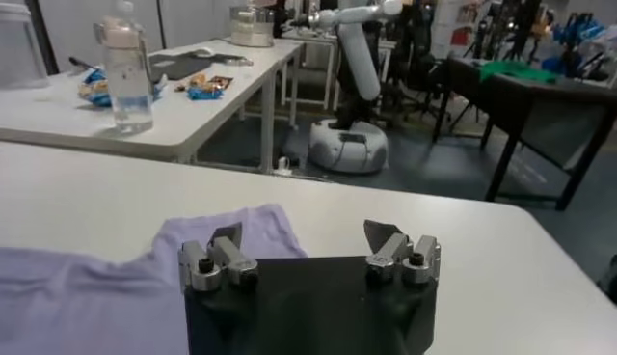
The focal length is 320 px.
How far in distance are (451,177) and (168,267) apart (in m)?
2.354

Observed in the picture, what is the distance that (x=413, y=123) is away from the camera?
3.435 metres

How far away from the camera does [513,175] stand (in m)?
2.455

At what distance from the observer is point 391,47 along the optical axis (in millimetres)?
3472

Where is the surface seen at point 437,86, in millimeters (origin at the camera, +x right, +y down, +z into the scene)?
(1349, -1019, 3429)

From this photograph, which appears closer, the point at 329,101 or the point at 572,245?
the point at 572,245

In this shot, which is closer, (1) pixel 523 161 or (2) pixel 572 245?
(2) pixel 572 245

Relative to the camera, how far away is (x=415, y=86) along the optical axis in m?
3.483

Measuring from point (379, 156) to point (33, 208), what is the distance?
1978 millimetres

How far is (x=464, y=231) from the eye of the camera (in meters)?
0.431

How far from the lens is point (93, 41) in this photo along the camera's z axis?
6.646 ft

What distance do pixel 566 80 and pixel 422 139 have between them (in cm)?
121.6

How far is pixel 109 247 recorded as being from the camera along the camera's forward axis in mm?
346

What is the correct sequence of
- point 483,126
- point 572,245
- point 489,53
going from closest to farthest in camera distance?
1. point 572,245
2. point 483,126
3. point 489,53

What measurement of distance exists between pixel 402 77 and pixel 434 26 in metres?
1.561

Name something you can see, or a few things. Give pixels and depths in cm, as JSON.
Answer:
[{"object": "sleeve", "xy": [265, 231], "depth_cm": 39.3}]

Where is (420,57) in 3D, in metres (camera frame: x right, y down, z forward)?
(1.143, -1.298, 3.343)

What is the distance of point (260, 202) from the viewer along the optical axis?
450 millimetres
